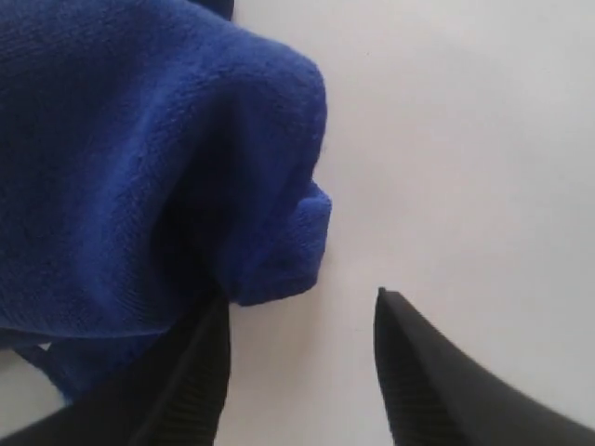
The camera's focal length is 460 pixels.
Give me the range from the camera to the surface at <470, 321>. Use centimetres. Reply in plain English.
The surface at <470, 321> is at a depth of 19.6 centimetres.
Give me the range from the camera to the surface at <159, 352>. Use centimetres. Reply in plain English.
The surface at <159, 352> is at a depth of 8.6 centimetres.
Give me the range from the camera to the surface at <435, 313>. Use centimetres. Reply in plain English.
The surface at <435, 313> is at a depth of 19.3 centimetres.
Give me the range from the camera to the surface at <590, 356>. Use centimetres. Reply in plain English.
The surface at <590, 356> is at a depth of 20.7 centimetres.
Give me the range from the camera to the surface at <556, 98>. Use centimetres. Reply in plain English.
The surface at <556, 98> is at a depth of 24.2 centimetres.
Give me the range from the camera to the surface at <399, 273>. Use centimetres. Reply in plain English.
The surface at <399, 273> is at a depth of 19.4 centimetres.
